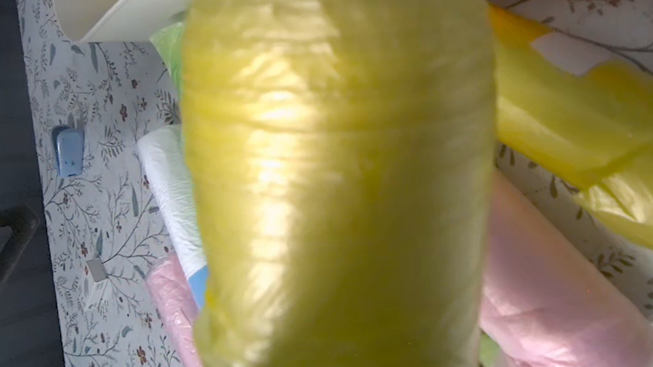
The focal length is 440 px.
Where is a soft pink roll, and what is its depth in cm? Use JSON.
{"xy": [583, 349], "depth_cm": 16.3}
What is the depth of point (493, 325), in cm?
18.6
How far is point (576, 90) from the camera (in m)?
0.164
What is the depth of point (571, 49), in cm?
17.3
